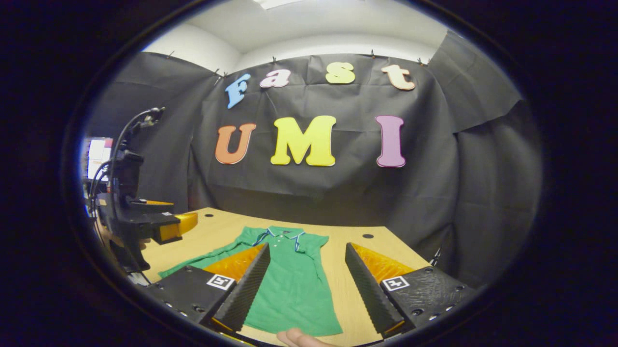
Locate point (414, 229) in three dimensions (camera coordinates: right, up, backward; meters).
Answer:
(0.579, -0.325, -0.665)

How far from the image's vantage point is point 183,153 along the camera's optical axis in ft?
2.696

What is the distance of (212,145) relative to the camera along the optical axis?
90.7cm

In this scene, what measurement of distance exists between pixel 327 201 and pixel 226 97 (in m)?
1.182

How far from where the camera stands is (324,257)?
0.454 metres

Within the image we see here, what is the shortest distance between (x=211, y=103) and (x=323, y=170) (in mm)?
1097

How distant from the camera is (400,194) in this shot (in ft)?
2.346

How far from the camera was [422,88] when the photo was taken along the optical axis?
2.098ft

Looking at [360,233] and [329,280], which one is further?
[360,233]

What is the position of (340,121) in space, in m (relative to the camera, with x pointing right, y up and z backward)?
(0.166, 0.349, -0.784)

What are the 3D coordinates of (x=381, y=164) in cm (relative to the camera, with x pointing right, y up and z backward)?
(35.7, 7.8, -71.2)

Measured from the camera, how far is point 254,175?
2.726 ft

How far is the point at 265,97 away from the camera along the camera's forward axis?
0.884 metres

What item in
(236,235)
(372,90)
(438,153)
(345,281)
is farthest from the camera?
(372,90)

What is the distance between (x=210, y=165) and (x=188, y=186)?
0.873 feet

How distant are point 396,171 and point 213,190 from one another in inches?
43.23

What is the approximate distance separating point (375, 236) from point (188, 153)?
1321 millimetres

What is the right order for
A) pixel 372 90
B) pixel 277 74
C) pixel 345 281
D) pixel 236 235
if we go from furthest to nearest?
pixel 277 74, pixel 372 90, pixel 236 235, pixel 345 281

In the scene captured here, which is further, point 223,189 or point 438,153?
point 223,189

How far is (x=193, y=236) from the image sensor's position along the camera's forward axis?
1.465 ft

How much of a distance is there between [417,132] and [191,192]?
152.2 cm

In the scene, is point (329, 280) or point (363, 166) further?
point (363, 166)

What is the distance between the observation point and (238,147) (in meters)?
0.871
